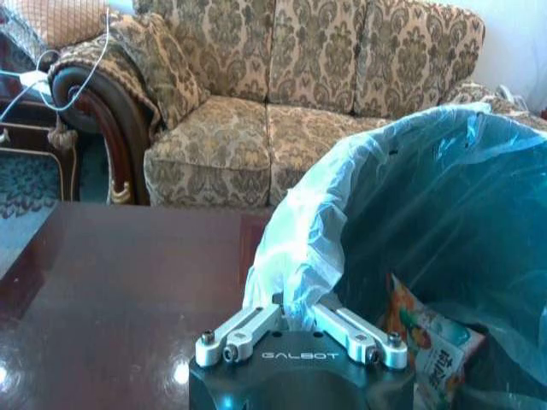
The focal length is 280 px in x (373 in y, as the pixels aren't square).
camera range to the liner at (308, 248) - 18 cm.
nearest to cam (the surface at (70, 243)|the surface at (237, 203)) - The surface at (70, 243).
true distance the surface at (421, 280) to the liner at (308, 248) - 19 cm.
